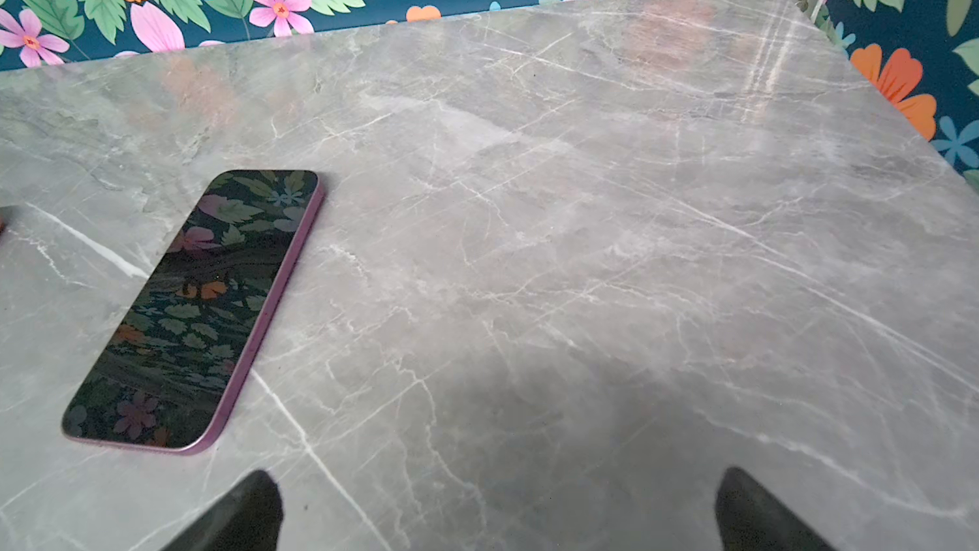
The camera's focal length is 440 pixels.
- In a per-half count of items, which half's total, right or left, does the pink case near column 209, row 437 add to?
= left
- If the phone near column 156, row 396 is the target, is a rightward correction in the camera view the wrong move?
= yes
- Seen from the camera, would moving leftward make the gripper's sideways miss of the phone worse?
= no
